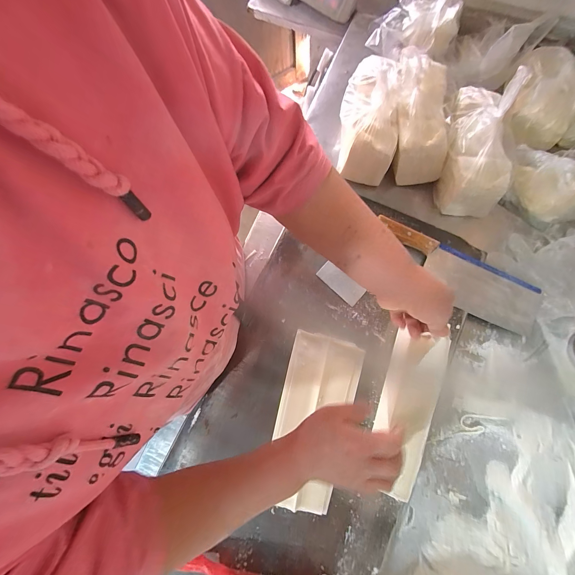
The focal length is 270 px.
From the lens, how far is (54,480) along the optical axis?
16.0 centimetres

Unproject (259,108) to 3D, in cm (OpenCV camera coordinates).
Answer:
(-2.2, -14.2, 21.7)

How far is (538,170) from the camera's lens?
1.665ft

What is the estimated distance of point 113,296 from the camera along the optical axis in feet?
0.527

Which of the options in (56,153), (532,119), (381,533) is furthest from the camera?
(532,119)

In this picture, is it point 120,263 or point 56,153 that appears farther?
point 120,263

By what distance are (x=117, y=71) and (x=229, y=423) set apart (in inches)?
17.81

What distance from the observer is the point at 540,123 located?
0.513m

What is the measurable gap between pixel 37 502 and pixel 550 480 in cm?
64.7

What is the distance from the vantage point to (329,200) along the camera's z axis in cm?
27.6

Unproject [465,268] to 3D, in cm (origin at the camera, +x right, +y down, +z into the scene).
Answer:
(31.6, -3.5, 48.2)

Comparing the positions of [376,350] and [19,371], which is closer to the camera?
[19,371]

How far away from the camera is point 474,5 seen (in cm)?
55.3

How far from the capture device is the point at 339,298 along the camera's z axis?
480 millimetres

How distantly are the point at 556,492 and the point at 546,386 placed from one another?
16.0cm

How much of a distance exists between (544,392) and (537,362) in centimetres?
4.9

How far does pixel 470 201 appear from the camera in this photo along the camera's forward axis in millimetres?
483

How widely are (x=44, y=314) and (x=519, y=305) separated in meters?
0.634

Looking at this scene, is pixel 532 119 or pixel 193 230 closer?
pixel 193 230

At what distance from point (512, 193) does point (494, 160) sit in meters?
0.106

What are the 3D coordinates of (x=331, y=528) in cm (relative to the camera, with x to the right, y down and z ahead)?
(6.8, 36.6, 41.3)

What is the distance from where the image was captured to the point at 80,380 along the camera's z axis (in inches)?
6.13

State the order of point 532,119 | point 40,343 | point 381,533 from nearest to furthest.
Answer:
point 40,343
point 381,533
point 532,119
